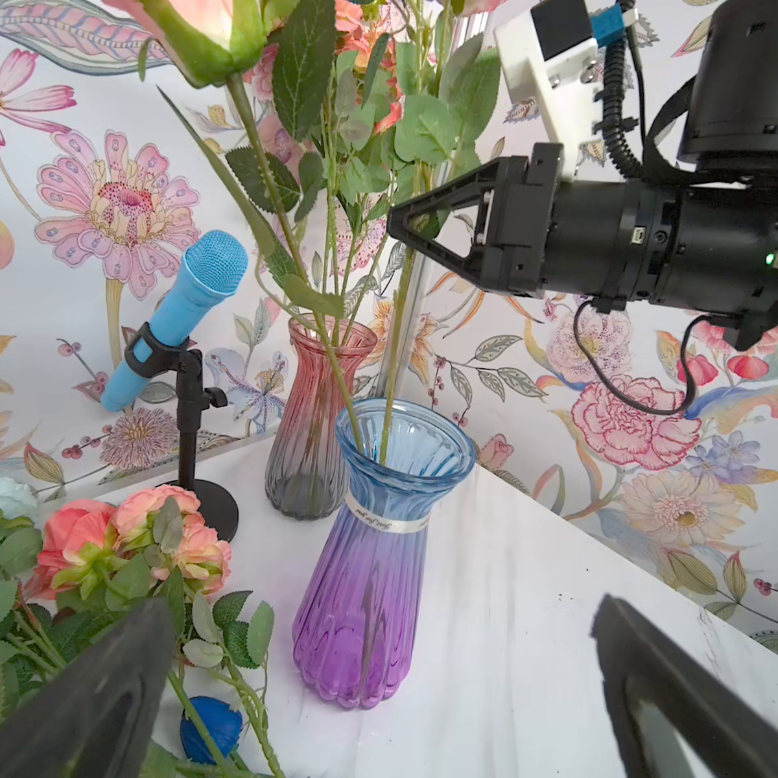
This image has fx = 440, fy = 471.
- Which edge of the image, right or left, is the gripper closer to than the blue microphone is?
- Right.
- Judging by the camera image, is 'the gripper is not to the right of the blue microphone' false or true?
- False.
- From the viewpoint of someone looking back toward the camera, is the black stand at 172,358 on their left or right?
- Right.
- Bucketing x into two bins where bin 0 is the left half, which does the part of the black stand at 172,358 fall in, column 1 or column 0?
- Column 0.
